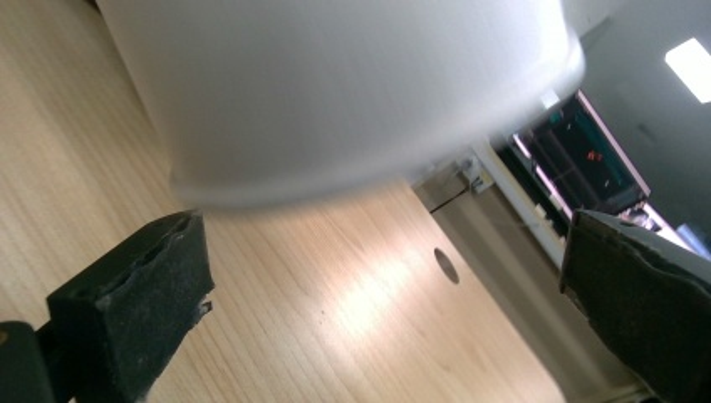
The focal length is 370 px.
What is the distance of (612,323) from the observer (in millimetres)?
74

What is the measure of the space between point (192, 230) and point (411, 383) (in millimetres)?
210

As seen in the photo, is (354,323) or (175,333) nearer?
(175,333)

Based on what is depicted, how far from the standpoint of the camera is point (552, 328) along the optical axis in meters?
1.536

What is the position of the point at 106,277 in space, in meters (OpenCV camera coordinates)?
(-0.037, 0.012, 0.055)

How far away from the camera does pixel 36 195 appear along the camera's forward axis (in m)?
0.129

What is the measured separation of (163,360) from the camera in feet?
0.222

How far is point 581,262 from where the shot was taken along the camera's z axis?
83 mm

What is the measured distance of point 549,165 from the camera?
1.754 m

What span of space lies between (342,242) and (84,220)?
173mm

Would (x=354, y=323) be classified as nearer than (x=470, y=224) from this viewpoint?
Yes

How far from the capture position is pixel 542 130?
1.720m

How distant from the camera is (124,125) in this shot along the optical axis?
18.1 centimetres

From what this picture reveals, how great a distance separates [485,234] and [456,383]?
54.69 inches

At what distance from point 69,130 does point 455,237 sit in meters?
1.604

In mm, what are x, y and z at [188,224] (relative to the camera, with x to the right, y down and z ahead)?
(-35, 5, 77)

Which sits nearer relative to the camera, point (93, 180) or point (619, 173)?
point (93, 180)

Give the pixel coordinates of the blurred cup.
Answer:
(336,93)
